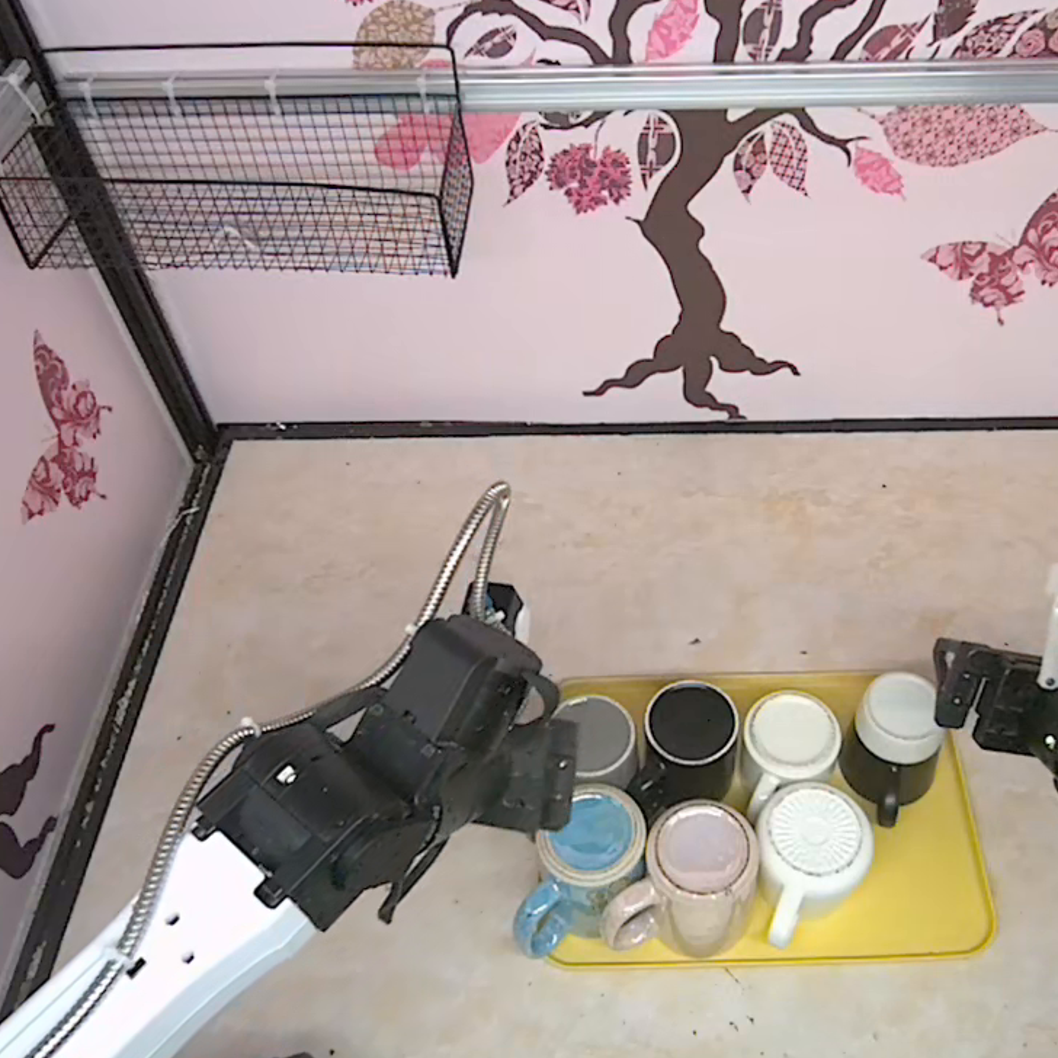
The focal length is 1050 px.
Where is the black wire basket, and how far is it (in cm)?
(131, 154), 96.6 cm
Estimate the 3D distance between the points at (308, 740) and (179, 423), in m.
0.835
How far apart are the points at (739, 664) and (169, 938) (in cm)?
64.5
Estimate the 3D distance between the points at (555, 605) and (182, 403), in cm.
49.5
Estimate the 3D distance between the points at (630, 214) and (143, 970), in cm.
83.7
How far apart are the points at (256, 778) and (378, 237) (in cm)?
52.7
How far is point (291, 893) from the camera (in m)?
0.454
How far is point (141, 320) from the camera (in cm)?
110.4
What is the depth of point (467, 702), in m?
0.533
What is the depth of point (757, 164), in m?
1.045
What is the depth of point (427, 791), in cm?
54.2
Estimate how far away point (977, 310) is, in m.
1.185
